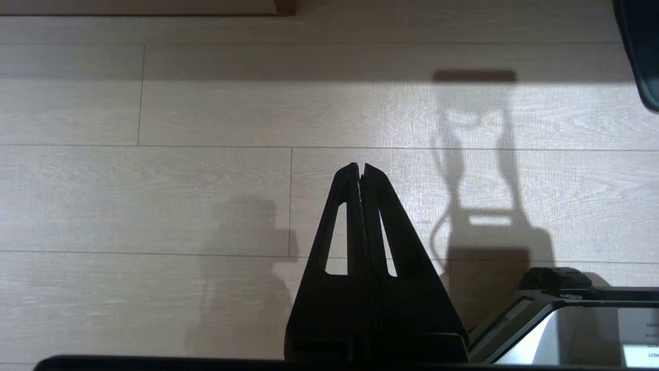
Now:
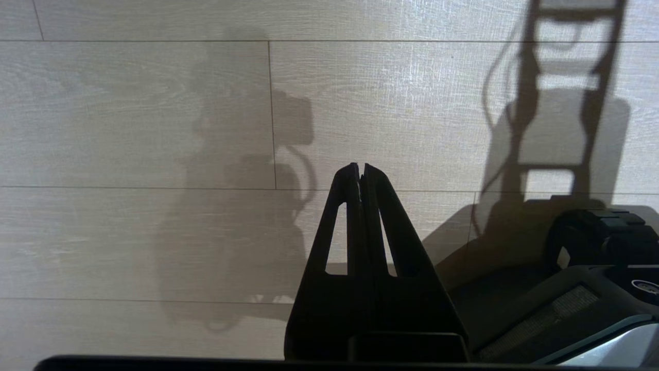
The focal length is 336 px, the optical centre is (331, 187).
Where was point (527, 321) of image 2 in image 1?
[489, 332]
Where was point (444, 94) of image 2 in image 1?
[415, 183]
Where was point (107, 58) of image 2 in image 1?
[178, 157]
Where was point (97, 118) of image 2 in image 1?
[159, 198]
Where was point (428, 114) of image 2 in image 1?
[406, 198]
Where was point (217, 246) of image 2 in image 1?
[233, 308]
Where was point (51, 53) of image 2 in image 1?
[140, 153]
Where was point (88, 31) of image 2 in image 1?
[170, 140]
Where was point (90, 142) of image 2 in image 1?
[149, 217]
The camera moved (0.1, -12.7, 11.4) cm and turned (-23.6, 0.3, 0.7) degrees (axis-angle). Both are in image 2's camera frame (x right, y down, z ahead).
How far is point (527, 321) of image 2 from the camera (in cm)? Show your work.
Same point in image 1: (489, 332)
Lens distortion: small
Without the rotation = (489, 332) rotated by (23.6, -0.3, -0.7) degrees = (475, 184)
Parallax in y = 184 - 321 = -137 px
Pixels from centre = 184 - 187 = -3 px
Depth = (focal length * move down - pixels from centre * move ahead) / parallax = (336 * (-12.7) - (-3) * 11.4) / (-137) = (-4267.2 - (-34.2)) / (-137) = -4233 / (-137) = 30.9 cm
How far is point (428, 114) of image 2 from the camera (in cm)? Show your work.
Same point in image 1: (406, 198)
Lens distortion: small
Without the rotation = (406, 198) rotated by (23.6, -0.3, -0.7) degrees = (409, 52)
Parallax in y = 52 - 114 = -62 px
Pixels from centre = 52 - 187 = -135 px
Depth = (focal length * move down - pixels from centre * move ahead) / parallax = (336 * (-12.7) - (-135) * 11.4) / (-62) = (-4267.2 - (-1539)) / (-62) = -2728.2 / (-62) = 44.0 cm
